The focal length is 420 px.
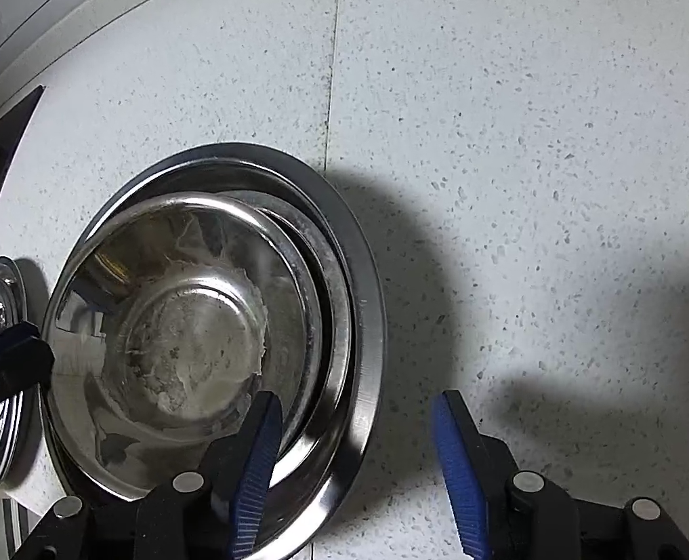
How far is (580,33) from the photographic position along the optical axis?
0.649 ft

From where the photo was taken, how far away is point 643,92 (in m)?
0.175

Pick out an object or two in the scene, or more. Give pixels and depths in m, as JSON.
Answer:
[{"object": "large bowl", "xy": [360, 314], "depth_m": 0.145}, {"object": "small bowl", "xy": [188, 341], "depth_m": 0.187}]

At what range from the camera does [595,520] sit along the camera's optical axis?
6.3cm

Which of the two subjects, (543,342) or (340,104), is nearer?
(543,342)

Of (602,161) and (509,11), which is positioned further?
(509,11)

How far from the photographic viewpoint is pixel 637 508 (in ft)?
0.196

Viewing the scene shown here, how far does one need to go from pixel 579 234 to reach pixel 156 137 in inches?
11.05

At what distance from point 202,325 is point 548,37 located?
0.257 meters

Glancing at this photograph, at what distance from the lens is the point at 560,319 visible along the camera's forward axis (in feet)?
0.523

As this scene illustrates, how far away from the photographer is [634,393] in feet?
0.457

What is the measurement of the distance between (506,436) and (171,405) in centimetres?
15.0

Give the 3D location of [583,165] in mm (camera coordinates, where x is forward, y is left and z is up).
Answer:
(175, -117, 57)

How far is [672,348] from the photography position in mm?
138

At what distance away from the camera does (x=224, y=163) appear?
18.3 centimetres

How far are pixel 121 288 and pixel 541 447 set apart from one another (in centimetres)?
20.6

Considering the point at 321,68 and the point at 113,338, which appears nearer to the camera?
the point at 113,338

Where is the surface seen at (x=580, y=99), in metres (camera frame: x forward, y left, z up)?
(0.186, -0.128, 0.100)
